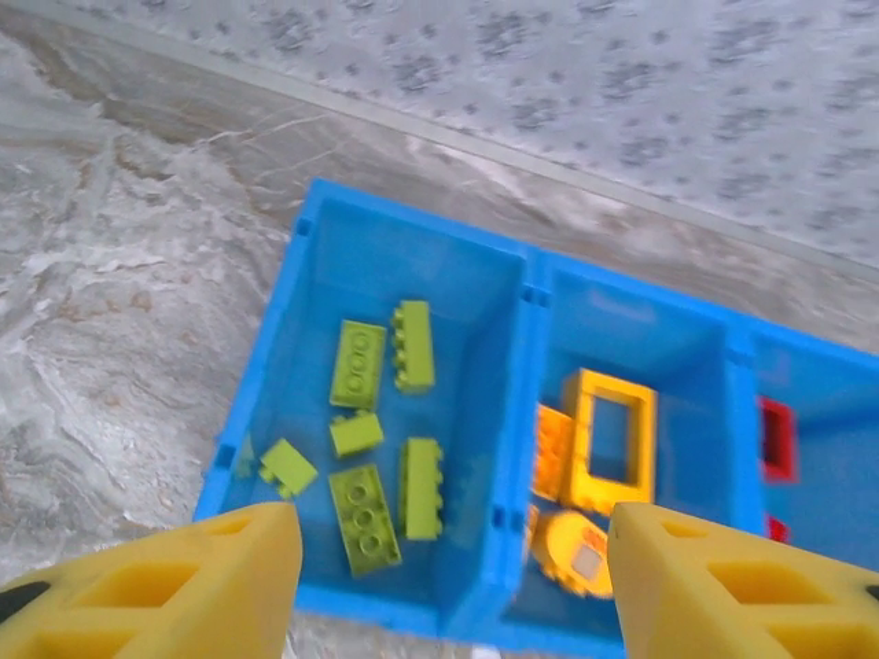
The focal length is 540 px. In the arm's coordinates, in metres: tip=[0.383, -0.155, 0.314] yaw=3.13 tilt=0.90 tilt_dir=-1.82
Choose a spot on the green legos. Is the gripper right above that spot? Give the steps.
Green legos: pixel (364, 515)
Going straight down, the gripper lands at: (326, 560)
Offset right in the image: about 0.021 m
Offset up in the image: about 0.027 m
Image right, in the arm's axes = (cos(yaw), sin(yaw)) = (cos(3.13), sin(3.13)) = (-1.000, 0.012)
Image up, in the arm's axes = (-sin(yaw), cos(yaw)) = (-0.012, -1.000)
Move = offset right * image right + offset up * image up = 0.021 * (-1.000, 0.012) + 0.027 * (-0.012, -1.000) = (-0.021, -0.027) m
Target = tip + move = (0.383, -0.155) + (-0.021, -0.027) = (0.362, -0.182) m
Length of the move = sqrt((-0.021)^2 + (-0.027)^2) = 0.034 m
Lined up (within 0.02 m)? 0.034 >= 0.02, so no
